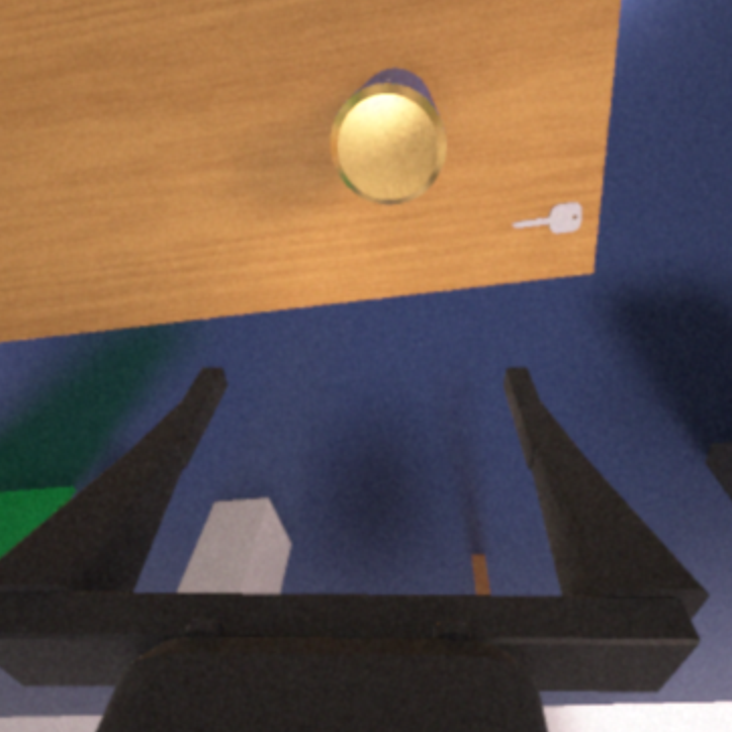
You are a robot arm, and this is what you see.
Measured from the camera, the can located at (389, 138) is 0.17 m away.
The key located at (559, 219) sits 0.31 m from the camera.
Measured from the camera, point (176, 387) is 1.71 m away.
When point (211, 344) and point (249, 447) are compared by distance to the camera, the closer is point (211, 344).
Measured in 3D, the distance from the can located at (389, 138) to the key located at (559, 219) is 0.20 m.
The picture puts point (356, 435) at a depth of 1.81 m.
